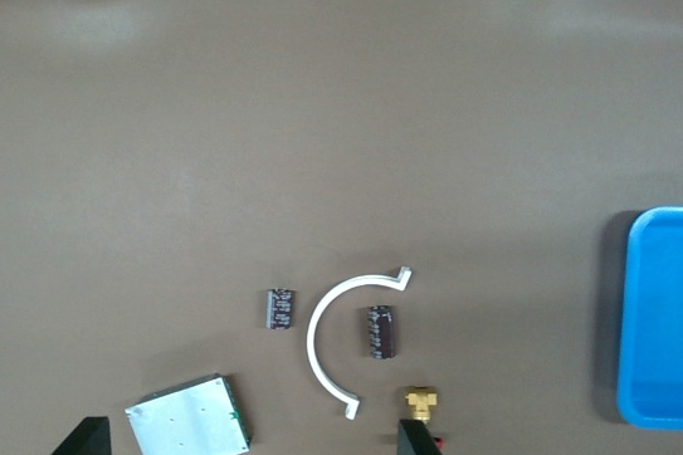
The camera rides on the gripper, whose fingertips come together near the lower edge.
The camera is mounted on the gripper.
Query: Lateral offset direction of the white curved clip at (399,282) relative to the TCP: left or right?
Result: My answer: right.
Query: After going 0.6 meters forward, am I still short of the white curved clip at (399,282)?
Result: no
